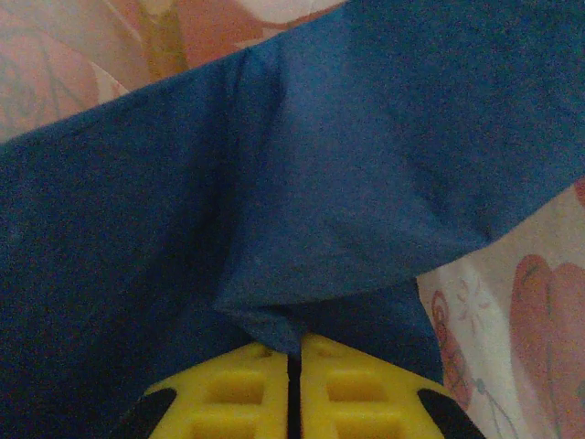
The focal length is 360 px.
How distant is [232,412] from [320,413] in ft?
0.047

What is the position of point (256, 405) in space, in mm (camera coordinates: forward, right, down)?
(59, -7, 32)

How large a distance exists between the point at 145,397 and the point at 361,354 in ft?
0.141

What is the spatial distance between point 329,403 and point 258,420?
12 millimetres

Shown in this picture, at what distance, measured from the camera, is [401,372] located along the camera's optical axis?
6.9 cm

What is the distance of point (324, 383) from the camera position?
0.219 ft

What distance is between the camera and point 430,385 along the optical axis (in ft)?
0.214

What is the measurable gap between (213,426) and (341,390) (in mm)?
26

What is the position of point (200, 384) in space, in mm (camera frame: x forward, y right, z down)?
(66, -18, 31)

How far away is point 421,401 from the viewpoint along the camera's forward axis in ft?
0.197

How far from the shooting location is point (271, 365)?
0.238 ft

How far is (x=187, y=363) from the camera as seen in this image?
0.098m

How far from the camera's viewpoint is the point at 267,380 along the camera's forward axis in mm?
68

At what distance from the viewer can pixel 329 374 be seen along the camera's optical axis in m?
0.070

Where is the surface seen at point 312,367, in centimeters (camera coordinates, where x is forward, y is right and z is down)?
(7.2, 0.3, 3.0)

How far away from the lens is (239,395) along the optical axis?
0.072m
